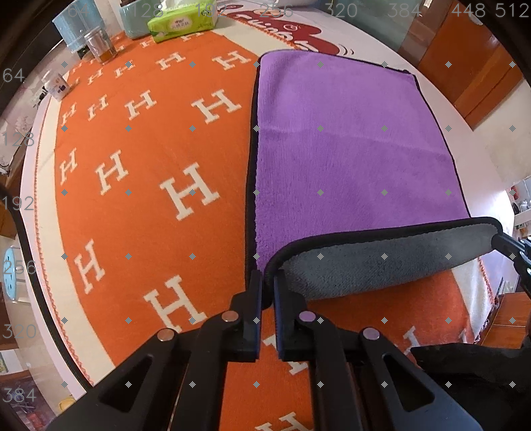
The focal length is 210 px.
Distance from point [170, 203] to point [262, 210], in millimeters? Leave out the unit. 87
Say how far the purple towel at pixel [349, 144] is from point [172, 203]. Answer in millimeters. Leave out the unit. 184
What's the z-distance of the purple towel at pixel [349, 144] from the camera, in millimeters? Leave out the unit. 192
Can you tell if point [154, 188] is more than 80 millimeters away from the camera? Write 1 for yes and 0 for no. 1
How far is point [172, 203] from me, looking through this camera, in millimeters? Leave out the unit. 180
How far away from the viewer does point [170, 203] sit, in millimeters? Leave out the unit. 180
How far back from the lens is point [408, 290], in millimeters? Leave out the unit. 159
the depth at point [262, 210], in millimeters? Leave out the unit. 173
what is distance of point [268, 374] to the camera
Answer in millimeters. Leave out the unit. 140
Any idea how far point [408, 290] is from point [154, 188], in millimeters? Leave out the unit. 273
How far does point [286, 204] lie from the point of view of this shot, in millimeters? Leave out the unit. 174
